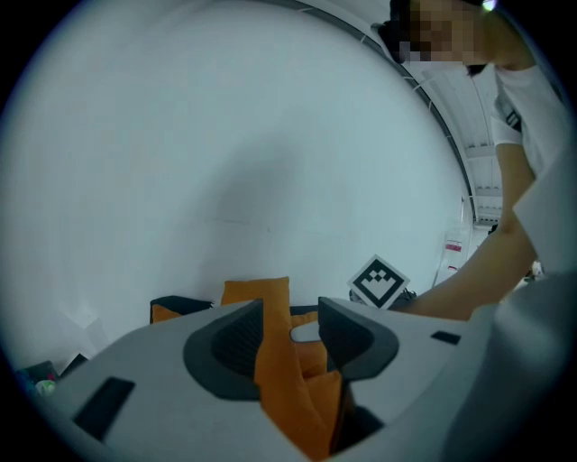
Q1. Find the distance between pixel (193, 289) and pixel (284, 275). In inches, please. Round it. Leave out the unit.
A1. 13

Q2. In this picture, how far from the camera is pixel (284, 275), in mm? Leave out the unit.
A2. 482

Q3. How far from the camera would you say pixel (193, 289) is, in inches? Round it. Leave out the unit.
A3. 15

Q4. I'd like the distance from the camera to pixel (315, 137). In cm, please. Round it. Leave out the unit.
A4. 46

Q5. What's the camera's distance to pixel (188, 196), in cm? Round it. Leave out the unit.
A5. 36

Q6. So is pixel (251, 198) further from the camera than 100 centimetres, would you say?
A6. No.

